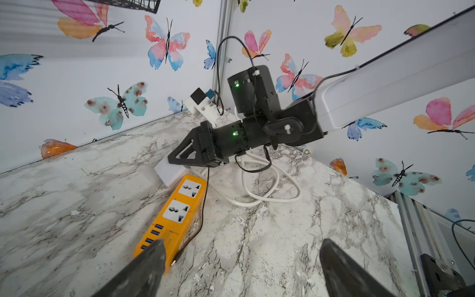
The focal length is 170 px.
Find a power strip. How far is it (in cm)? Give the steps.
Location: (172, 223)
Edges: (159, 213), (188, 229)
Span in the image = sqrt((188 - 159)^2 + (229 - 213)^2) = 33 px
True span ≈ 5.4 cm
Distance from the camera = focal length * true span / span in the image = 170 * 5.4 / 33 = 27.8 cm
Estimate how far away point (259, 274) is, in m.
0.271
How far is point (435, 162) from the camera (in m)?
0.467
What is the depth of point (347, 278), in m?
0.065
